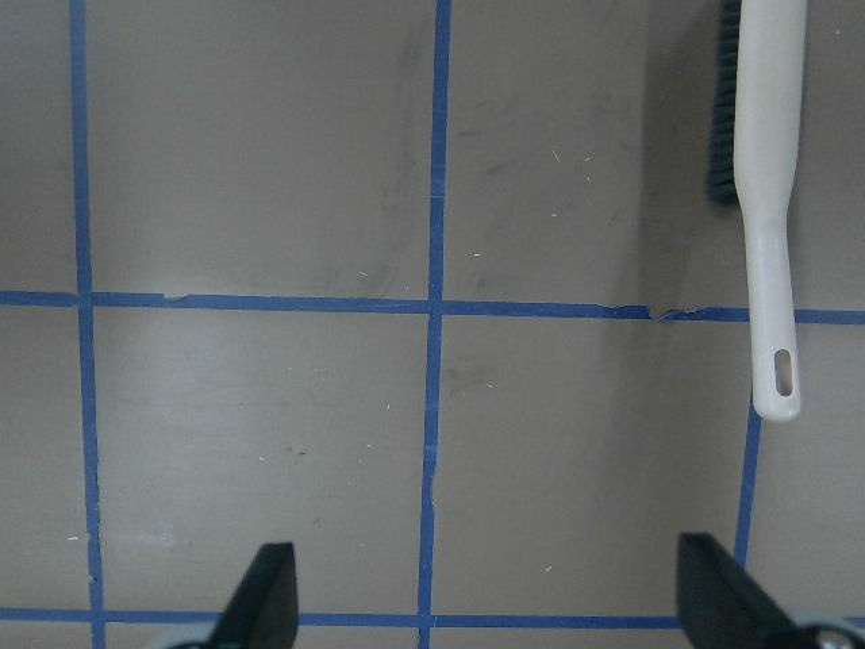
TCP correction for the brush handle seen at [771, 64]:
19cm right and 19cm up.
